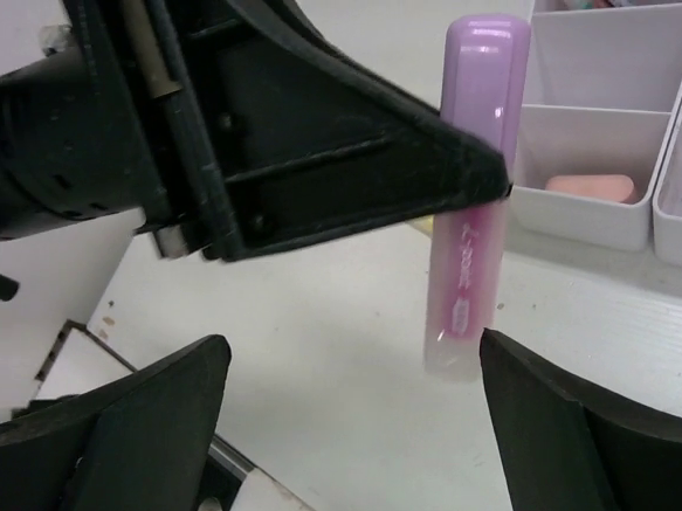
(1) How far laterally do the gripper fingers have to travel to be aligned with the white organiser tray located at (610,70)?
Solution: I'd say 163 millimetres to the right.
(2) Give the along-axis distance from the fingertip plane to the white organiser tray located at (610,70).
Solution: Estimated 216 millimetres.
